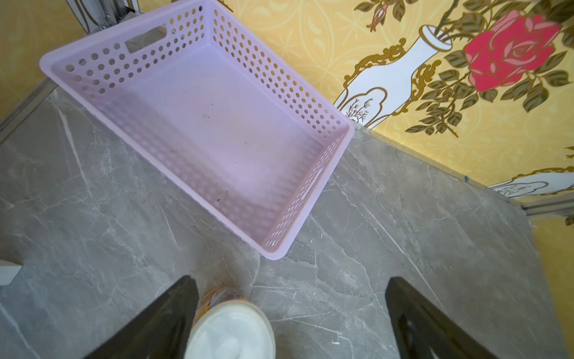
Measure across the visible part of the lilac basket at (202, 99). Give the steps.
Real span ≈ 34.0 cm
Edges: (116, 25), (318, 194)
Apparent span = √((318 - 116)² + (194 - 25)²) = 263 px
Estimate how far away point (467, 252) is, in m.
0.458
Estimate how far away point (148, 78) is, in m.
0.337
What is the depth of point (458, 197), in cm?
51.7
